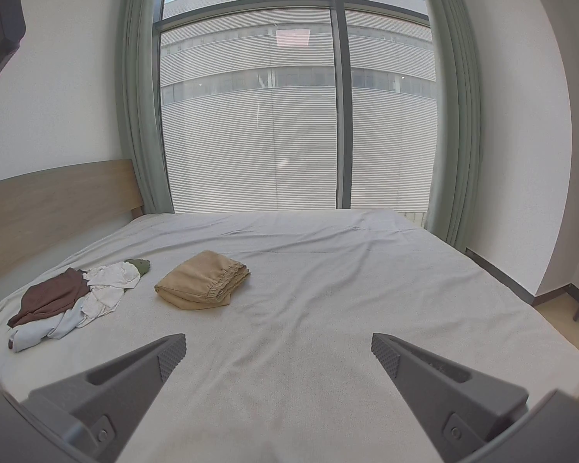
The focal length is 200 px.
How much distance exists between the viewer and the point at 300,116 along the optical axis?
4.447 ft

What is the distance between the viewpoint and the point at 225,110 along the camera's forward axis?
133.4 centimetres

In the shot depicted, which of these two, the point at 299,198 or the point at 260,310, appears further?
the point at 299,198

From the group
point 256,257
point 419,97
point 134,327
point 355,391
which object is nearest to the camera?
point 355,391

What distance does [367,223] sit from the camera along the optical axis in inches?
43.32

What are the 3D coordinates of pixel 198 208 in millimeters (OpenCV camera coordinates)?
(-757, -197, 1569)

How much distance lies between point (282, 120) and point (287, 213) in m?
0.697

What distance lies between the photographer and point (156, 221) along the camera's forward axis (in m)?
1.224

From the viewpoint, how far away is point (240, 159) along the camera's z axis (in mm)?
1455

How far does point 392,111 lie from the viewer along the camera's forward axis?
1227 millimetres

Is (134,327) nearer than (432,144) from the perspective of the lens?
Yes

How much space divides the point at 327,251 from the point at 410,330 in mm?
445

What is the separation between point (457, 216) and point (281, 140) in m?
1.472

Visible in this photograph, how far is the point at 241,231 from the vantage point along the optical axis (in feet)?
3.325

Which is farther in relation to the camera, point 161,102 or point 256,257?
point 161,102

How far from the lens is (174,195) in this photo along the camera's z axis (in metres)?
1.530

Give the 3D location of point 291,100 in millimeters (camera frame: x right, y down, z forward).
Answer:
(26, -958, 1315)

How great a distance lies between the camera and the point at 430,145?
1.279m

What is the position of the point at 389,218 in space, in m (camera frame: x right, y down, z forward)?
(0.634, -0.085, 1.197)

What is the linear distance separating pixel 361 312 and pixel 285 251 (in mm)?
405

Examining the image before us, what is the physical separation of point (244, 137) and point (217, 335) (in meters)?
1.384

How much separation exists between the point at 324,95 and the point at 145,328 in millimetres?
1655

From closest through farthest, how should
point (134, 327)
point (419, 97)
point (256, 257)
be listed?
point (134, 327), point (256, 257), point (419, 97)
